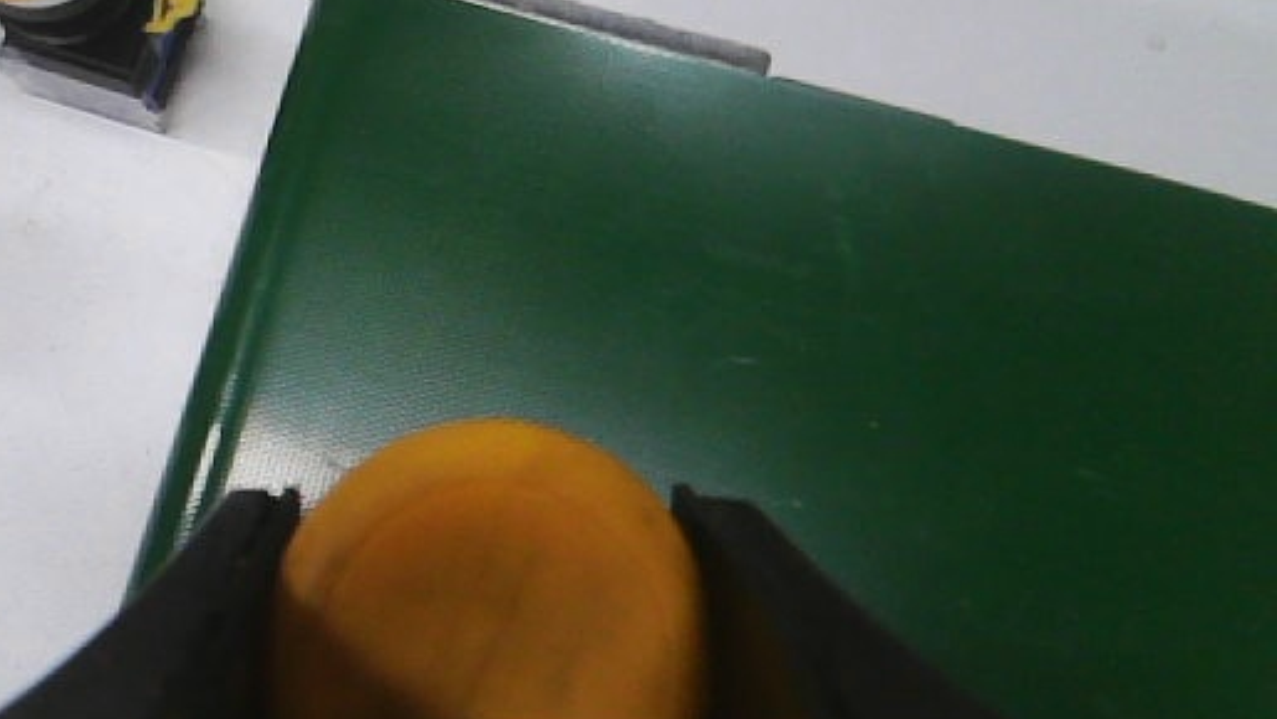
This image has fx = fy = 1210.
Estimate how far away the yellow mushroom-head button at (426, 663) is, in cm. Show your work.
True size ≈ 3.7 cm
Endpoints: (271, 663), (702, 663)
Size in the image = 702 - 271 = 431 px
Depth = focal length · true size / size in the image = 1210 · 3.7 / 431 = 10.4 cm
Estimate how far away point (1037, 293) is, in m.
0.200
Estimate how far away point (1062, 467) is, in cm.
19.4
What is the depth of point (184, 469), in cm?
19.2
